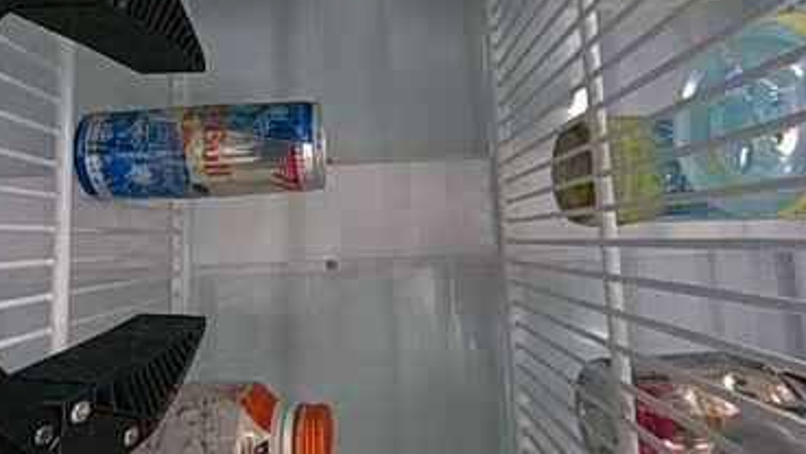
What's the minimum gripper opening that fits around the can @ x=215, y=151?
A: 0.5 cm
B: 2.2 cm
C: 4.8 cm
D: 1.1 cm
C
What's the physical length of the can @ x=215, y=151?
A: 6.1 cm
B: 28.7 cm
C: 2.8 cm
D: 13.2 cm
D
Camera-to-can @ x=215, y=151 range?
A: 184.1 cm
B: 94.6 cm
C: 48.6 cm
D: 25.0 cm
D
